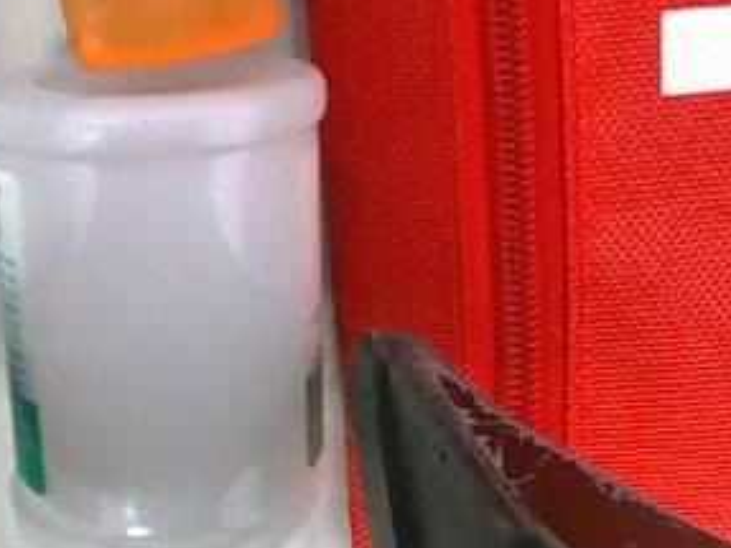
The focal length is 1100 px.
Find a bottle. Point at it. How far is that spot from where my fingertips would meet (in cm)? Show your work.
Where the fingertips would meet: pixel (188, 356), depth ≈ 14.8 cm
Bottle: pixel (151, 161), depth ≈ 12.4 cm
Ahead = object depth - fingertip depth = 12.4 - 14.8 = -2.4 cm
Right of the fingertips ≈ -0.3 cm
Down from the fingertips ≈ -2.6 cm
Distance = √(ahead² + right² + down²) = √((-2.4)² + (-0.3)² + (-2.6)²) = 3.6 cm
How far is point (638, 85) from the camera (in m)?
0.148
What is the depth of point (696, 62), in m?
0.145
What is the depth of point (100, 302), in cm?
12.9
